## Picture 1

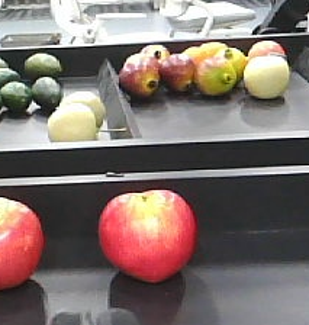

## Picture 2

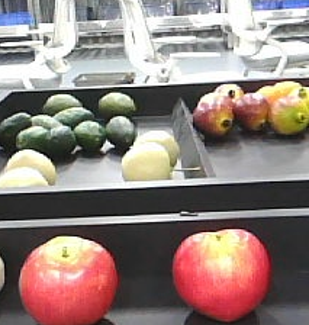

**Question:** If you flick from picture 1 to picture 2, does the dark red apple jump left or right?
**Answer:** Right

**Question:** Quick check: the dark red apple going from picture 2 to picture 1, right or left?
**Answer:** Left

